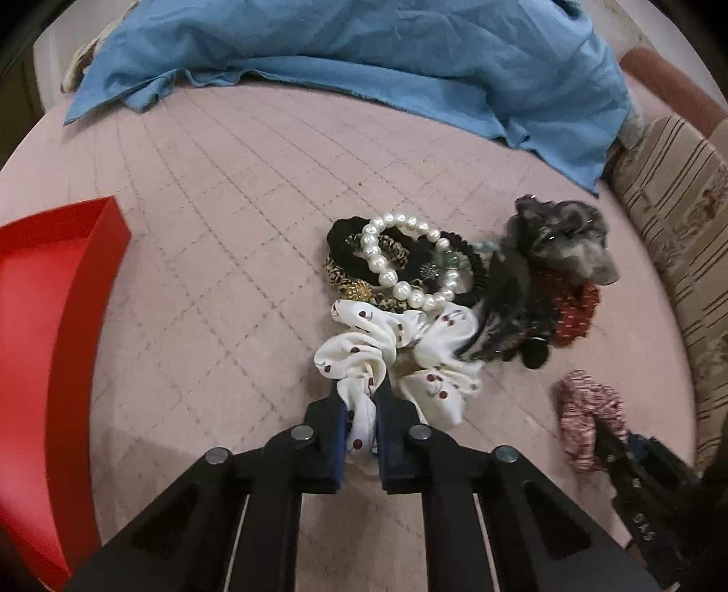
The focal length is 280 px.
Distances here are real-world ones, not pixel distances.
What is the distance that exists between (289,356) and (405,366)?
0.057 m

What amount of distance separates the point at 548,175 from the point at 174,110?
516mm

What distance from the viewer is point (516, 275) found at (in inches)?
6.05

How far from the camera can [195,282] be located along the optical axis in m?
0.137

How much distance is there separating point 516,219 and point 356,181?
0.421 feet

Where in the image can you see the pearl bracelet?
[405, 260]

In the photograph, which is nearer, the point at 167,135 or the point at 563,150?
the point at 167,135

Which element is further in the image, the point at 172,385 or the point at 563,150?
the point at 563,150

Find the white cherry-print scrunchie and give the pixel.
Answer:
(401,351)

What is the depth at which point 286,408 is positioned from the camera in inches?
4.77

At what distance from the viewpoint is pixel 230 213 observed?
162 millimetres

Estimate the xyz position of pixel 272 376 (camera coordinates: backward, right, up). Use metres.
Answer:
(-0.126, -0.043, -0.034)

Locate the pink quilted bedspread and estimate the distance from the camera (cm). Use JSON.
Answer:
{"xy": [219, 219], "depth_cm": 15.8}

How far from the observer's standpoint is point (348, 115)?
0.254 metres

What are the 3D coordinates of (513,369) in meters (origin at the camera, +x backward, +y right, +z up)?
(-0.160, 0.098, -0.042)

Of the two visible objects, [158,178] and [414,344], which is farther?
[158,178]

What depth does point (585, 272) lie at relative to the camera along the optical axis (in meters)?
0.147

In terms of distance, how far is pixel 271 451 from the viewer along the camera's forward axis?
0.225 ft

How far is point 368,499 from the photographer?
109mm

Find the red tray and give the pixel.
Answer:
[50, 328]

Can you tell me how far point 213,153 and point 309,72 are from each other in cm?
20.9
